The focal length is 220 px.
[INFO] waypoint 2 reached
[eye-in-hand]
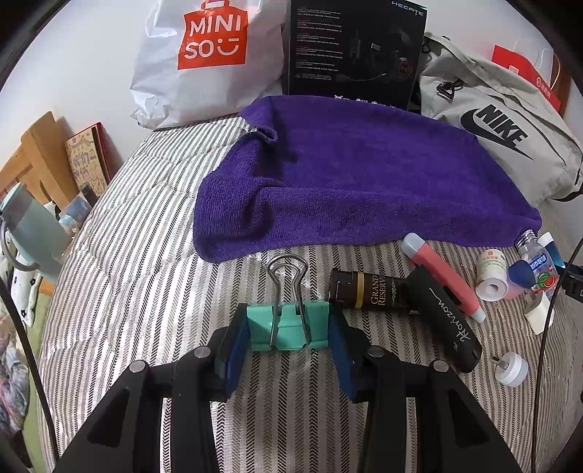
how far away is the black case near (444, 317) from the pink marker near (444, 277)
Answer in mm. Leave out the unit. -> 35
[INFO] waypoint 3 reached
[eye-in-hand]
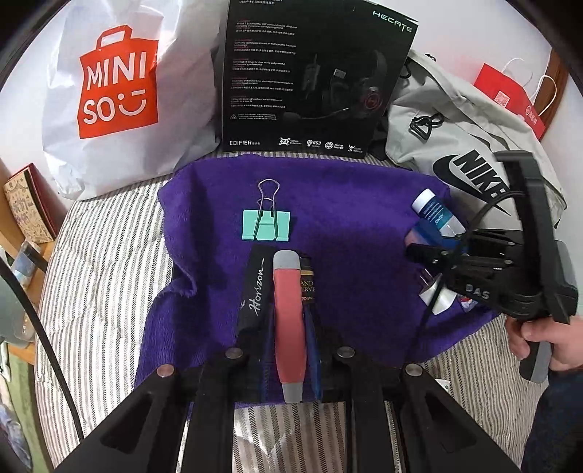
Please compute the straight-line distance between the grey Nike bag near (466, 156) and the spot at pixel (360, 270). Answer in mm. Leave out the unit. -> 233
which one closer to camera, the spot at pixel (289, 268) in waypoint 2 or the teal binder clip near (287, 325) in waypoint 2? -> teal binder clip near (287, 325) in waypoint 2
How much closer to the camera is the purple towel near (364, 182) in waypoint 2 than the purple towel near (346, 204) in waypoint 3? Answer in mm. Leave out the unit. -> 55
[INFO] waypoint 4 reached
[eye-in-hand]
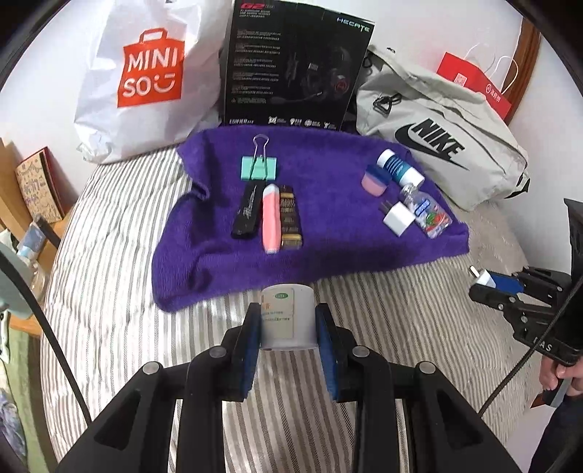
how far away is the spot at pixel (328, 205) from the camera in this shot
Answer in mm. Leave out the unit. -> 252
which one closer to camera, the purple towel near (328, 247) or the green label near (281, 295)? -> green label
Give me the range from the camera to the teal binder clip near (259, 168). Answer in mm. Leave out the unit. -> 252
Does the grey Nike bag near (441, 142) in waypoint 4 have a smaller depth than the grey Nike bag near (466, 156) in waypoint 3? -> No.
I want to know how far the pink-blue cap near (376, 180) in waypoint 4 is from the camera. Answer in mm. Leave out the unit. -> 260
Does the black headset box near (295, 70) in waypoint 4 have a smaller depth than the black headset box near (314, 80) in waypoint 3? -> No.
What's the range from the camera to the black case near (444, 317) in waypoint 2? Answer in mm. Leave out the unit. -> 103
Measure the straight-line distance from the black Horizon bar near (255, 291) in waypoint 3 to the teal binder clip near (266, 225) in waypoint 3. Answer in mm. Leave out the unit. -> 62
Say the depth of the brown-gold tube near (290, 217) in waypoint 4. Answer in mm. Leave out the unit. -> 220
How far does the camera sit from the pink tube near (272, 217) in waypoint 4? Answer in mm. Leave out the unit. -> 209
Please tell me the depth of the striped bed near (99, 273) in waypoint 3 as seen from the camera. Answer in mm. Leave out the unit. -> 161
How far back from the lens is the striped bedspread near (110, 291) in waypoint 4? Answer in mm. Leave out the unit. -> 161
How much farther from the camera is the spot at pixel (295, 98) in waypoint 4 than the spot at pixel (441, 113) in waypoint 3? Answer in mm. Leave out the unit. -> 82
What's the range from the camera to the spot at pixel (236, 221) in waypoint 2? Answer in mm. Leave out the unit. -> 123
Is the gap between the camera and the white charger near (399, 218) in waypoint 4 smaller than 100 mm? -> No.
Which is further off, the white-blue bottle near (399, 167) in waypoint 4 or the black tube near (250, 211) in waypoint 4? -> white-blue bottle
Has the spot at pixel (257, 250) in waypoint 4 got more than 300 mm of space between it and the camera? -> No.
